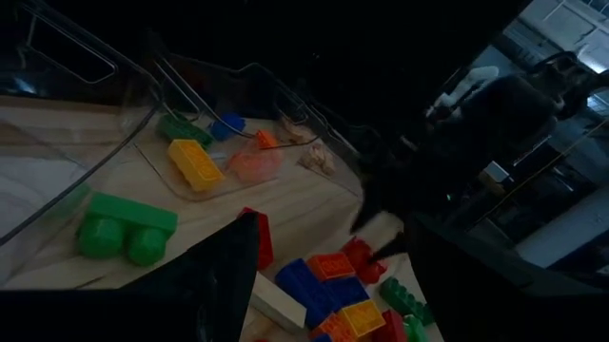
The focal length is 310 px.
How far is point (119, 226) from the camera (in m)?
0.24
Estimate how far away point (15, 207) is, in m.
0.23
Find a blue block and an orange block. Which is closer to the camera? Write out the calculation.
Blue block: at (297, 280), depth ~ 32.6 cm
Orange block: at (330, 266), depth ~ 37.3 cm
Compare the depths: 32.6 < 37.3
Closer to the camera: blue block
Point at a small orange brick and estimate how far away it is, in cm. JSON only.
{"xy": [360, 314], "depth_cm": 34.5}
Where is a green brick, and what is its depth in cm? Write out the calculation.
Position in the image: (174, 127)
Edge pixels: (160, 117), (205, 148)
Size in the image = sqrt((205 - 160)**2 + (148 - 117)**2) = 55 px
Physical size ~ 7.0 cm
Distance from the camera = focal length * physical size / size in the image = 310 * 7.0 / 55 = 39.5 cm
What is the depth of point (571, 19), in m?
2.97
